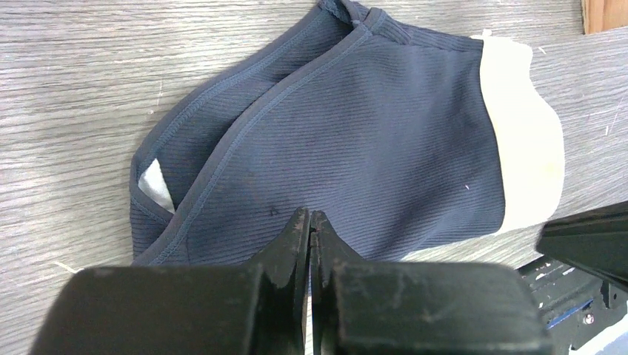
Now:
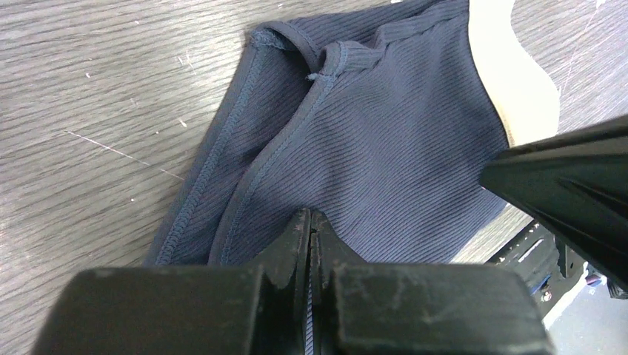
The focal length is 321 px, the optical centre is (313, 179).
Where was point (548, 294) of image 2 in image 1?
[590, 317]
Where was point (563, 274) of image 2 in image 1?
[606, 304]
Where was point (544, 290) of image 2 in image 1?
[586, 311]
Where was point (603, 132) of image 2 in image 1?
moved
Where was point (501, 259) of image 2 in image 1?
[547, 264]
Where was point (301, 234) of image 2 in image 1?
on the gripper
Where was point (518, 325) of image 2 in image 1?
on the gripper
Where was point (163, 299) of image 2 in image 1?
on the gripper
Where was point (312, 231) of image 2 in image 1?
on the gripper
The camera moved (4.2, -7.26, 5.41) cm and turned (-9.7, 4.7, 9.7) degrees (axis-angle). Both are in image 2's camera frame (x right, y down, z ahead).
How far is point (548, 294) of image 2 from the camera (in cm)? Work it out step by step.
In image 1: (590, 317)
Lens distortion: small
With the camera's turn undone = (590, 317) rotated by (9.7, -4.7, -9.7) degrees = (549, 210)
Disparity in y = 210 - 294 = -84 px
Pixels from centre = 210 - 179 = 31 px
Depth = (focal length * move down - pixels from centre * move ahead) / disparity = (321 * (-7.26) - 31 * 5.41) / (-84) = (-2330.46 - 167.71) / (-84) = -2498.17 / (-84) = 29.7 cm
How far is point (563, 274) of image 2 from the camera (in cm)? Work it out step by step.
In image 1: (606, 304)
Lens distortion: small
With the camera's turn undone = (606, 304) rotated by (9.7, -4.7, -9.7) degrees = (562, 196)
Disparity in y = 196 - 274 = -78 px
Pixels from centre = 196 - 179 = 17 px
Depth = (focal length * move down - pixels from centre * move ahead) / disparity = (321 * (-7.26) - 17 * 5.41) / (-78) = (-2330.46 - 91.97) / (-78) = -2422.43 / (-78) = 31.1 cm
